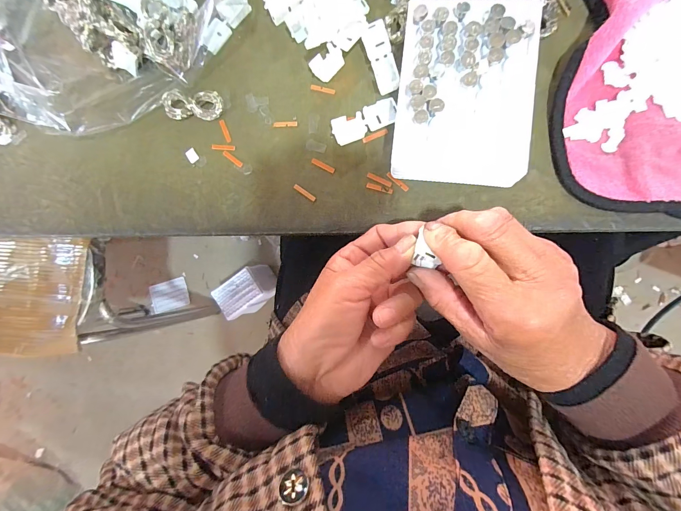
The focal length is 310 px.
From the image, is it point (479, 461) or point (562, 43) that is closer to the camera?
point (479, 461)

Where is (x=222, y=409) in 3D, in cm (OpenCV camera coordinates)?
(-8.6, 11.1, 22.8)

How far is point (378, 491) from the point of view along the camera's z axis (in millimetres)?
181

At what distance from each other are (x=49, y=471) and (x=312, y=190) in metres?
1.410

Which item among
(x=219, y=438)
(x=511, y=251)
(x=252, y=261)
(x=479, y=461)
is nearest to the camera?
(x=511, y=251)

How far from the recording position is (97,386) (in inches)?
42.08

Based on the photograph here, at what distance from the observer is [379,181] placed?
0.259 metres

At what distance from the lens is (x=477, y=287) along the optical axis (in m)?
0.169

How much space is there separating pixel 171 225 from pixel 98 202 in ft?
0.253

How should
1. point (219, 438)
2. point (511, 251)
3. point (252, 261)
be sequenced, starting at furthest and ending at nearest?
point (252, 261), point (219, 438), point (511, 251)

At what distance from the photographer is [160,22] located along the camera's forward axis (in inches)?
9.63

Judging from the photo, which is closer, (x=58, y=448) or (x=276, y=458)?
(x=276, y=458)

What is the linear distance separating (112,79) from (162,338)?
36.72 inches

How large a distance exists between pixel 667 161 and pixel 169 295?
1.132 meters

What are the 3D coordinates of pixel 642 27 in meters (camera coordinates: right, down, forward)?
(0.223, -0.169, 0.229)

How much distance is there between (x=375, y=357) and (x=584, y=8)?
31.9 cm

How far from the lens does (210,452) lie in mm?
211

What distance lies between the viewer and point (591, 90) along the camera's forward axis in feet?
0.780

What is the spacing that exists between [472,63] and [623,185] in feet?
0.475

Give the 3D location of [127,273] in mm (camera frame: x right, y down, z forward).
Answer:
(-717, 57, 1045)

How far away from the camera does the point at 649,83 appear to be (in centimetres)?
22.8

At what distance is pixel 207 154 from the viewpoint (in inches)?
11.01

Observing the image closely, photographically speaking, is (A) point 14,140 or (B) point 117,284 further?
(B) point 117,284
